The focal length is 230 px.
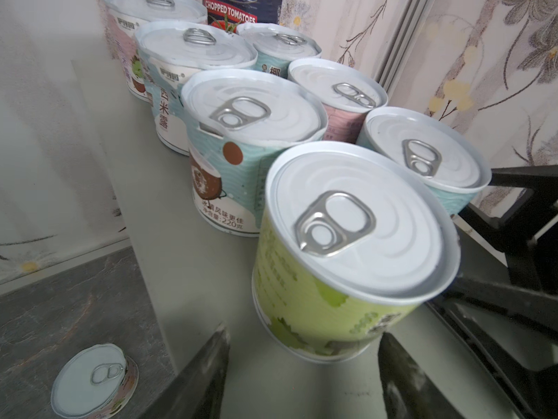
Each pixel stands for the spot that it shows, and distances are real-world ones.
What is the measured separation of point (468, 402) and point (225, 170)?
0.152 m

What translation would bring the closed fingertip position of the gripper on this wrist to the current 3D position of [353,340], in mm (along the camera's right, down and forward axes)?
(19, -6, -12)

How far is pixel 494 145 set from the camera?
20.47 inches

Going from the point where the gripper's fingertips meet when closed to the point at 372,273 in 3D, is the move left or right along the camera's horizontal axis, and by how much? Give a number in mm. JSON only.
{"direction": "right", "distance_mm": 20}

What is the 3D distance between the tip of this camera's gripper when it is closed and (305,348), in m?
0.006

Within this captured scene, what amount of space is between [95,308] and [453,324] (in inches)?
20.67

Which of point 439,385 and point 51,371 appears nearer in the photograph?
point 439,385

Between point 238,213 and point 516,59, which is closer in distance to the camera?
point 238,213

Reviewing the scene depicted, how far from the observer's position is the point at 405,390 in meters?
0.066

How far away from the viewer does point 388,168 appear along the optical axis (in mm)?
104

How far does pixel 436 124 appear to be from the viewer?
0.482 feet

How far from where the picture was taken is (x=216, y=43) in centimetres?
16.7

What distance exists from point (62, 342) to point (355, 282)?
51.6cm

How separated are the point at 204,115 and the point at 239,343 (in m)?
0.096

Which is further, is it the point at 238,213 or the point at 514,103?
the point at 514,103

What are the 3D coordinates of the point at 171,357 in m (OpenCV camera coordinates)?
(-0.044, 0.056, 0.101)

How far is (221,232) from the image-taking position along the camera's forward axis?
14.3 centimetres

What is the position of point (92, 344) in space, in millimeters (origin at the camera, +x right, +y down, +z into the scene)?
(-291, 198, 401)

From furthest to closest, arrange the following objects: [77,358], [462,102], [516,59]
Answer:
[462,102]
[516,59]
[77,358]

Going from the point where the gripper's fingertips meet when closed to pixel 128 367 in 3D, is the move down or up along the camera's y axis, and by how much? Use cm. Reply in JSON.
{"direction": "down", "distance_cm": 15.2}

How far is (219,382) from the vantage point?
92 millimetres

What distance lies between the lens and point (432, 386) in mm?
63

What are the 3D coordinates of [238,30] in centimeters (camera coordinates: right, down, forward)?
(-3.2, -13.6, 19.3)

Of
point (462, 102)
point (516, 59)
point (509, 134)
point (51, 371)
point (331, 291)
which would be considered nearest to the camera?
point (331, 291)

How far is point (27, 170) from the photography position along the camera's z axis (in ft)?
1.250

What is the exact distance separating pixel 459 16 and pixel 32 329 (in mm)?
1009

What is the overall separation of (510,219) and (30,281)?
2.198 ft
